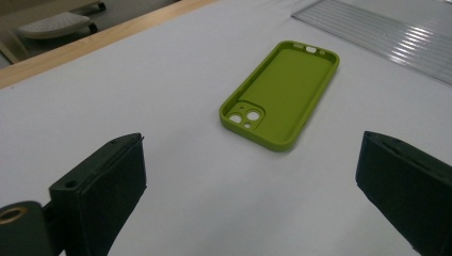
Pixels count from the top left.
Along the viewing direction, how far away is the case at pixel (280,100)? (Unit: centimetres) 24 centimetres.
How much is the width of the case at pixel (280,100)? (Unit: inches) 3 inches.
